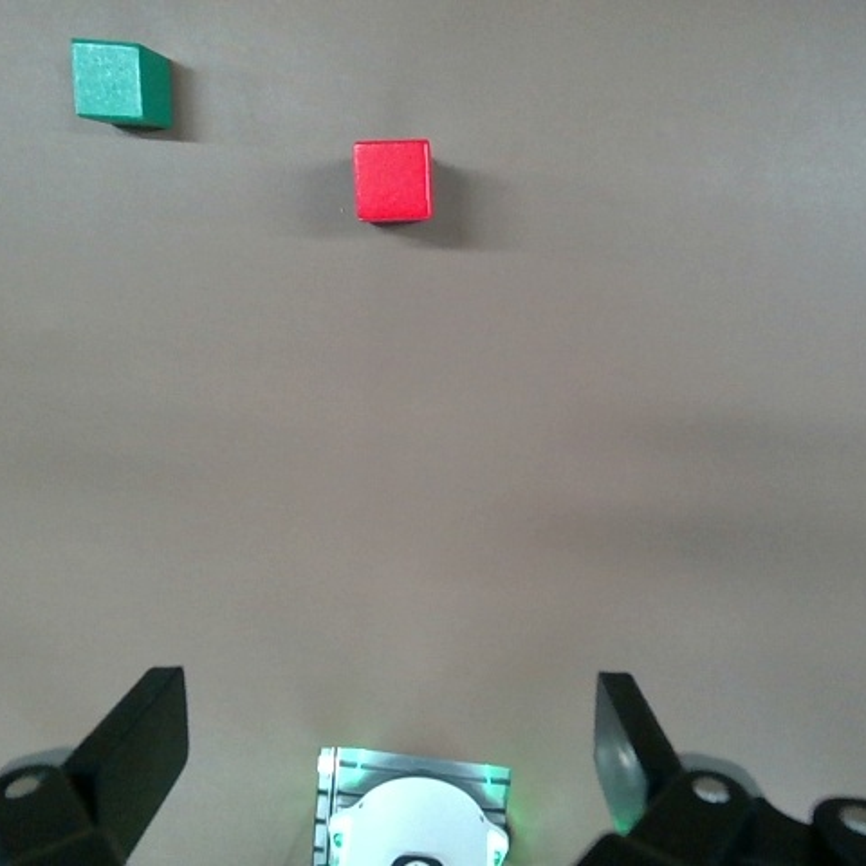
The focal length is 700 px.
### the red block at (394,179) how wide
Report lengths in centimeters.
Approximately 5.1 centimeters

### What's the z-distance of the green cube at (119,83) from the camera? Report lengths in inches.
Approximately 19.0 inches

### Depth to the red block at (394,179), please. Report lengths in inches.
Approximately 18.0 inches

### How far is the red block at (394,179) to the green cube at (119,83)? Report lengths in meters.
Approximately 0.210 meters

